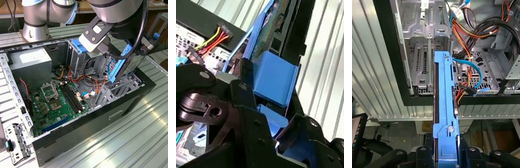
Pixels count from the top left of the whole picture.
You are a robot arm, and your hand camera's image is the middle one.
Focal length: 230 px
In this image, the depth of the spot at pixel (x=206, y=35) is roughly two hundred eighty-eight millimetres.
Relative to the camera, the spot at pixel (x=328, y=121) is deeper than the spot at pixel (x=299, y=39) by three hundred sixty-eight millimetres.
The distance separating the spot at pixel (x=299, y=39) and the disk at (x=289, y=26) is roughly thirteen millimetres.
The straight-line distance between the spot at pixel (x=248, y=146) and the spot at pixel (x=328, y=121) is four hundred ninety-six millimetres.
From the viewpoint of this photo, the disk at (x=289, y=26) is one hundred seventy-seven millimetres away.
In the depth comparison of the spot at pixel (x=248, y=146) and the spot at pixel (x=279, y=53), the closer one is the spot at pixel (x=248, y=146).
The distance separating the spot at pixel (x=310, y=146) and the spot at pixel (x=279, y=53) is roughly seventy-seven millimetres.
The spot at pixel (x=307, y=162) sits one hundred two millimetres from the camera.
